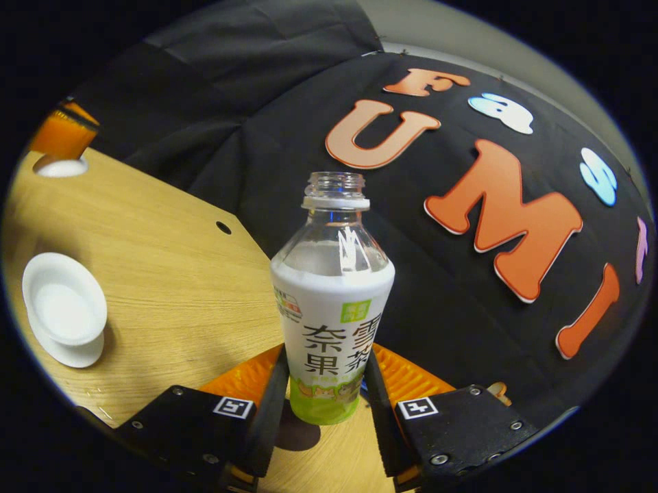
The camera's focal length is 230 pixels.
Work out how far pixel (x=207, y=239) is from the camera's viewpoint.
Approximately 37.3 centimeters.

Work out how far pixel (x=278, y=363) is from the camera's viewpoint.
Approximately 10.5 centimeters.

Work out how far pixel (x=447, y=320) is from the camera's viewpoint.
Approximately 30.2 centimeters.

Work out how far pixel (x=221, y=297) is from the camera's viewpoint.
Approximately 26.4 centimeters.

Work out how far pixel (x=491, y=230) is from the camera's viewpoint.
Approximately 29.6 centimeters.

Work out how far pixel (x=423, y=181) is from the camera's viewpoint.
Approximately 37.2 centimeters.

